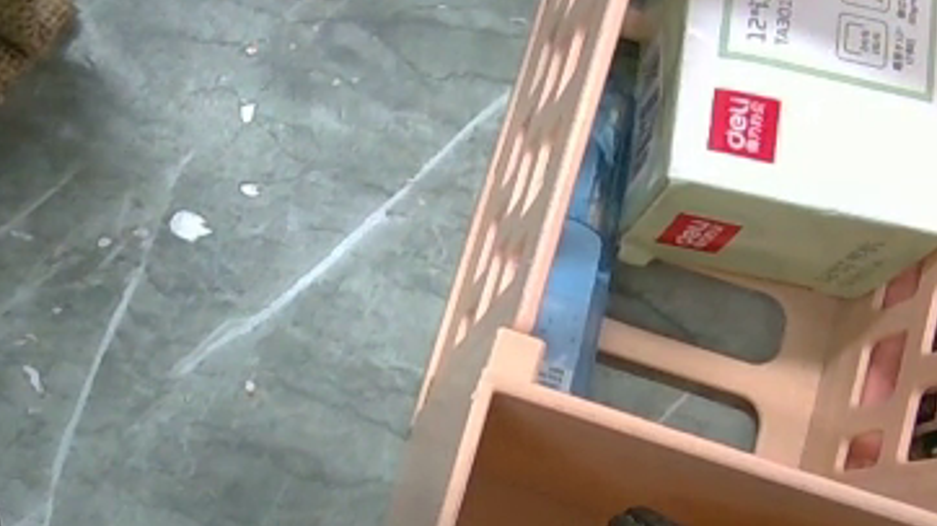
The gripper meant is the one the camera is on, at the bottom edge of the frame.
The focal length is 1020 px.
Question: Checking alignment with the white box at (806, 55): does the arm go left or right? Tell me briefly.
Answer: I'd say right.

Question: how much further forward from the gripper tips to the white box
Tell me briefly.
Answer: Estimated 3.4 inches.

